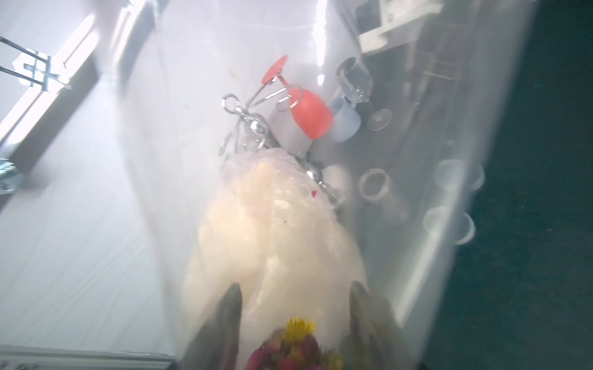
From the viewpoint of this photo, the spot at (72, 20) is 0.391 m away.
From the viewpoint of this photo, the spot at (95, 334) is 0.518 m away.
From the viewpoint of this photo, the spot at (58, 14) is 0.382 m away.
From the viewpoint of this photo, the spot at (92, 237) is 0.481 m away.
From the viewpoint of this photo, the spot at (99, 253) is 0.492 m away.
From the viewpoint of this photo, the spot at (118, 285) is 0.526 m away.
